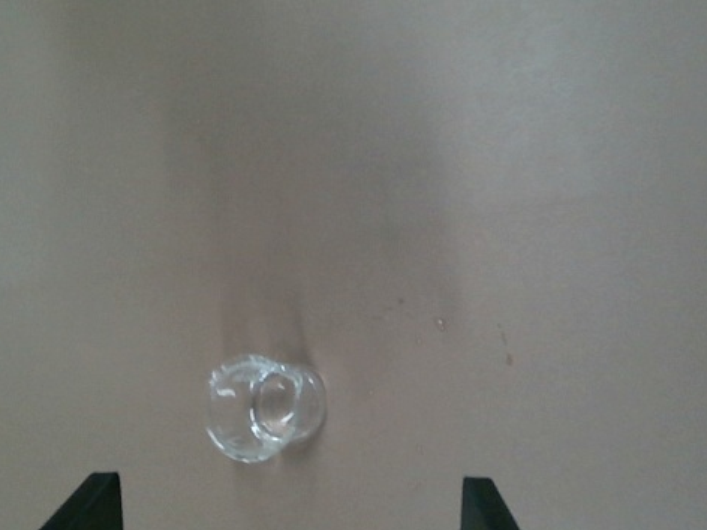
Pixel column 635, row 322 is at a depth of 28.9 cm.
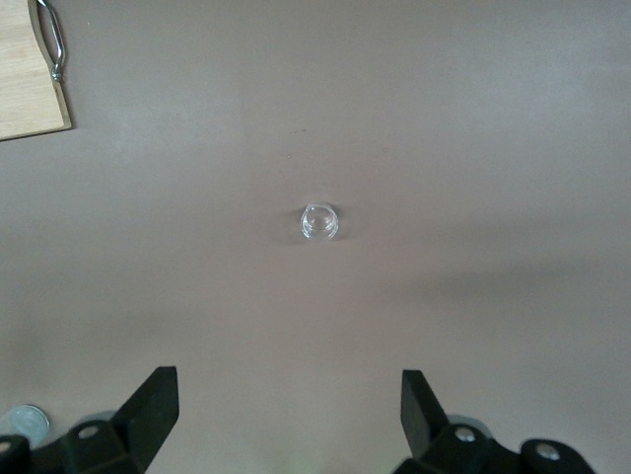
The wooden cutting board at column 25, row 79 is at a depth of 49.7 cm.
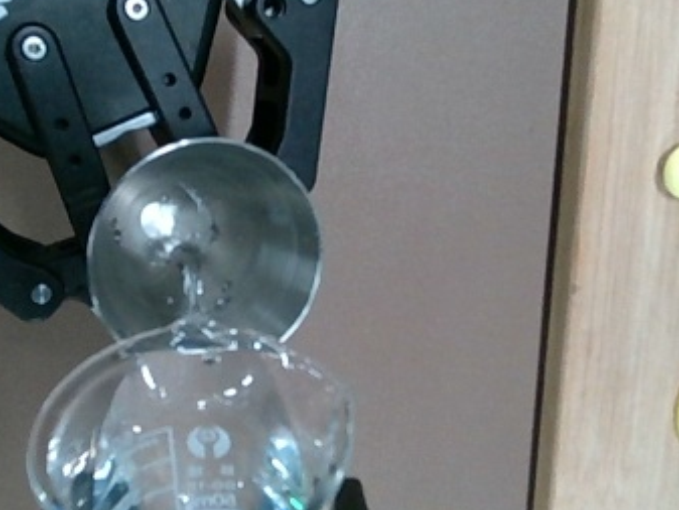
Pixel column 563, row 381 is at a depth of 32.3 cm.
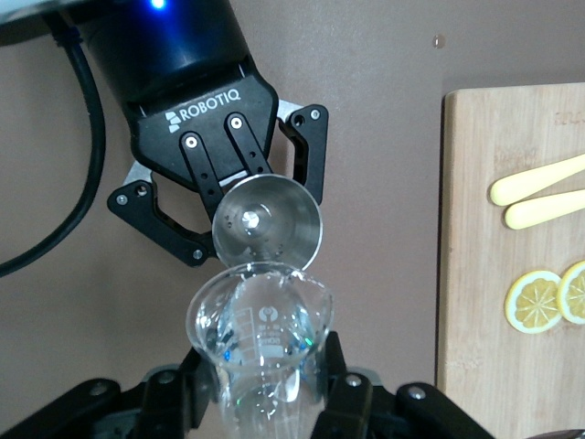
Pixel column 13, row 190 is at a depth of 26.7 cm.
